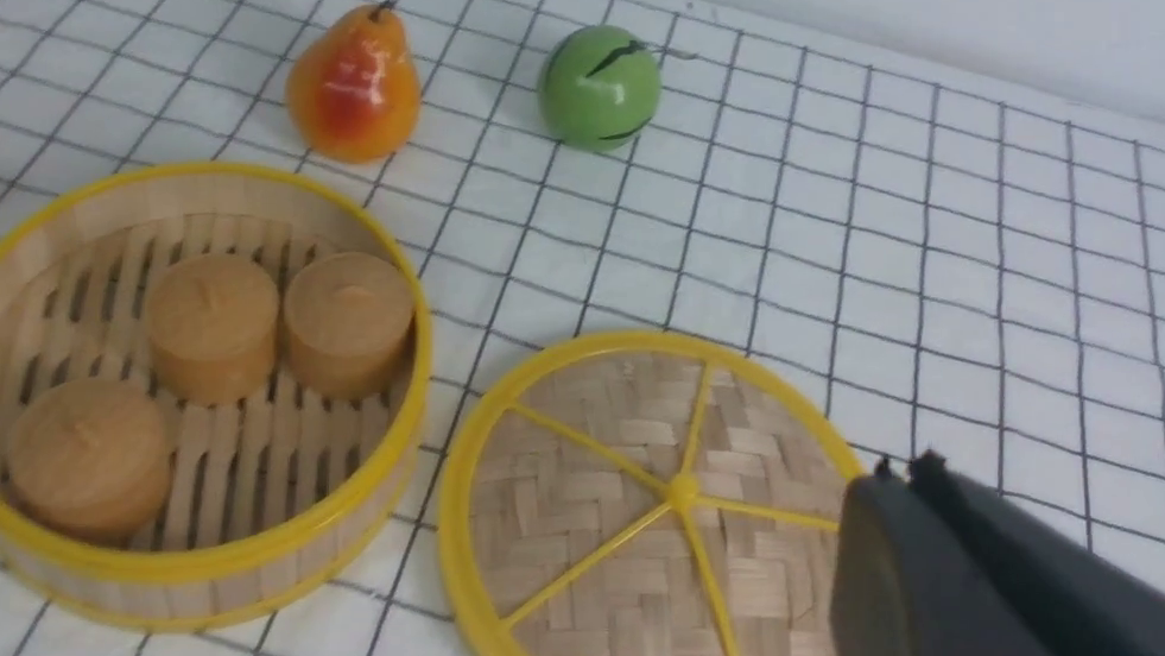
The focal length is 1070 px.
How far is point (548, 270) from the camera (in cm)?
63.4
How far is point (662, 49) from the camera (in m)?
0.77
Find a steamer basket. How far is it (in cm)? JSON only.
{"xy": [179, 585], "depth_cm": 44.6}
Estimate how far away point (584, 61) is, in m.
0.66
